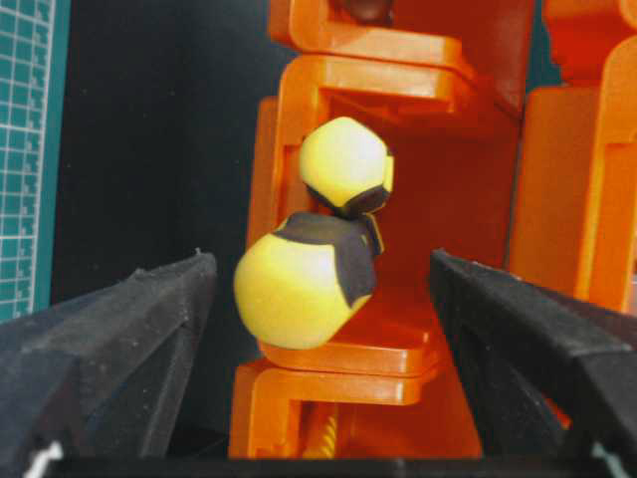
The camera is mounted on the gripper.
camera range to the spot at pixel (437, 227): 35.4 centimeters
the spot at pixel (143, 415) z-depth: 12.0 centimeters
the spot at pixel (143, 415) to the spot at pixel (94, 22) dist: 25.5 centimeters
range offset the spot at pixel (142, 96) behind the spot at pixel (592, 411): 27.7 centimeters
nearest pick (the spot at pixel (94, 22), the spot at pixel (377, 249)): The spot at pixel (377, 249)
